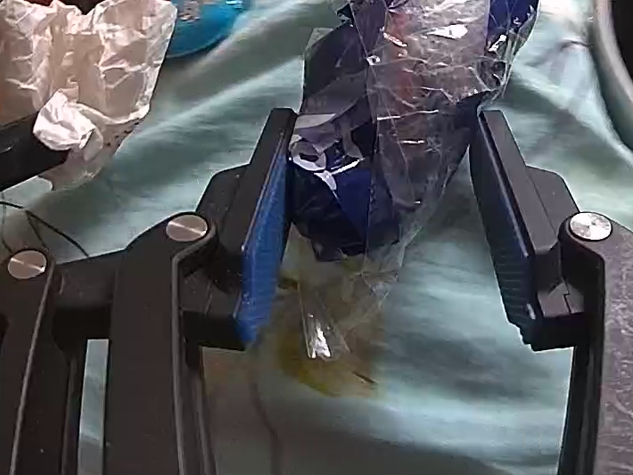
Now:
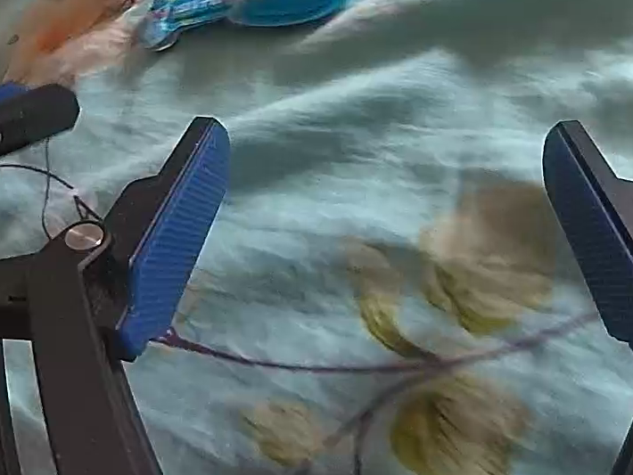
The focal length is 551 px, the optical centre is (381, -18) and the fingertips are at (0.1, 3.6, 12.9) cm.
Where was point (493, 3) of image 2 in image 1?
[343, 15]
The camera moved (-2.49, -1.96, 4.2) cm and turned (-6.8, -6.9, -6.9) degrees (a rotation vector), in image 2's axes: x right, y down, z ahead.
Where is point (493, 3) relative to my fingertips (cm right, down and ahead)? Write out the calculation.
Match in image 1: (343, 15)
Lens distortion: small
Corrected for the turn = (343, 15) rotated by (6.8, 6.9, 6.9) degrees = (410, -51)
Shift in x = 410 - 493 = -83 px
Pixels from centre = 410 - 381 = 29 px
Depth = (focal length * move right - pixels from centre * move ahead) / shift = (551 * (-2.49) - 29 * 4.2) / (-83) = (-1371.99 - 121.8) / (-83) = -1493.79 / (-83) = 18.0 cm
Right of the camera = (x - centre x) * depth / focal length = (493 - 381) * 18.0 / 551 = 3.7 cm
Down from the camera = (y - centre y) * depth / focal length = (3 - (-18)) * 18.0 / 551 = 0.7 cm
From the fingertips = (right, down, depth) - fingertips = (3.7, 0.7, 18.0) - (0.1, 3.6, 12.9) = (3.6, -2.9, 5.1) cm
Between the fingers? no
